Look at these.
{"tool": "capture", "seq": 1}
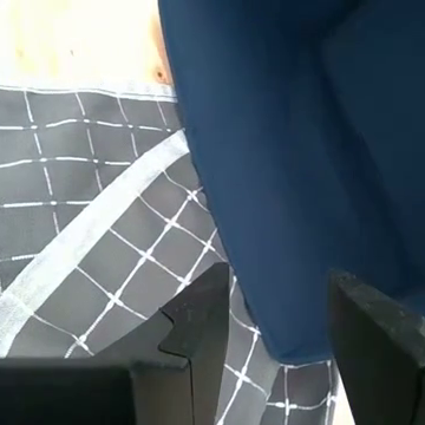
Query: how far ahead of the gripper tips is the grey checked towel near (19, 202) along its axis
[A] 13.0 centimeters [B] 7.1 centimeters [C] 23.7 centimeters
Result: [A] 13.0 centimeters
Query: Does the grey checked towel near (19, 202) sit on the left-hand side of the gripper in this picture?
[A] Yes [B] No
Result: [A] Yes
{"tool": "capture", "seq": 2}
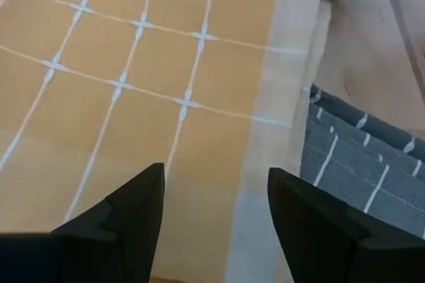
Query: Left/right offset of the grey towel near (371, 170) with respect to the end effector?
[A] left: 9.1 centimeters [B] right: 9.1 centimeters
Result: [B] right: 9.1 centimeters
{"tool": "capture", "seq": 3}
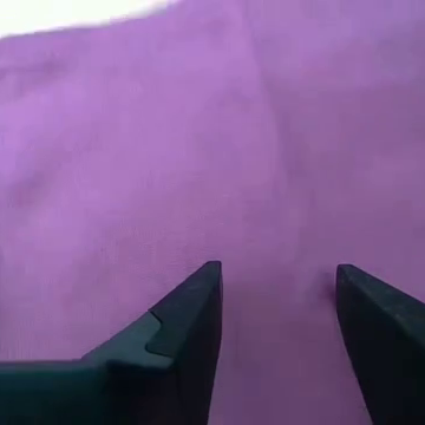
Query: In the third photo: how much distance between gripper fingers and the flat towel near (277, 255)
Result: 1.2 centimeters
